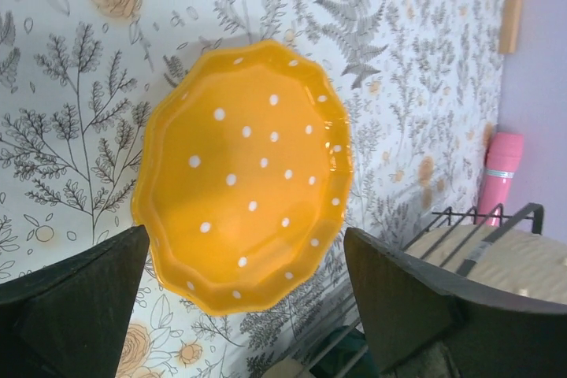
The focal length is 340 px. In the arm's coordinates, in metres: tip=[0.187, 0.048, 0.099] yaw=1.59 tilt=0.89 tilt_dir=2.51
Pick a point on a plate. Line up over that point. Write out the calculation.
Plate: at (243, 165)
Going straight down, the gripper lands at: (166, 200)
Offset right in the image ≈ 0.061 m
Offset up in the image ≈ 0.018 m
Image right, in the arm's axes = (cos(yaw), sin(yaw)) = (cos(1.59), sin(1.59)) = (-0.019, 1.000)
Image up, in the arm's axes = (-sin(yaw), cos(yaw)) = (-1.000, -0.019)
Move = offset right × image right + offset up × image up = 0.061 × (-0.019, 1.000) + 0.018 × (-1.000, -0.019) = (-0.019, 0.061) m
Goal = tip + move = (0.187, 0.048) + (-0.019, 0.061) = (0.168, 0.109) m
Distance to move = √((-0.019)² + 0.061²) = 0.064 m
Lined up before moving (within 0.02 m)? 0.064 ≥ 0.02, so no
